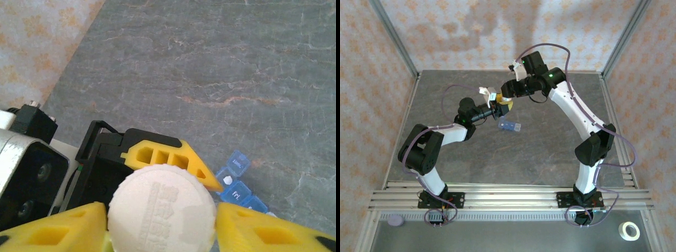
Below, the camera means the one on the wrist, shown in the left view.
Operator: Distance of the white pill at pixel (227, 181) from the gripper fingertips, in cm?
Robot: 26.9 cm
